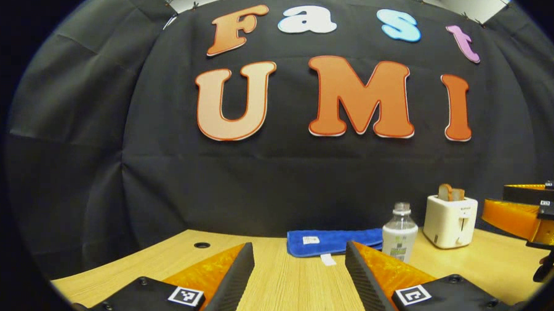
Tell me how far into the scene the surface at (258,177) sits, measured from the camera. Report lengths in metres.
Looks like 0.667 m.

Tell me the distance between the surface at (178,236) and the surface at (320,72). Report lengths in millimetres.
Estimated: 857 mm.

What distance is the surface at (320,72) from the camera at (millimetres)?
612 mm.

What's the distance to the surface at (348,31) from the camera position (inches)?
It's roughly 23.5 in from the lens.

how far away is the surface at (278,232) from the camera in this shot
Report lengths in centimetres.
The camera is 67.3 cm from the surface at (278,232).

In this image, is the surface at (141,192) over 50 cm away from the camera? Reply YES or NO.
YES

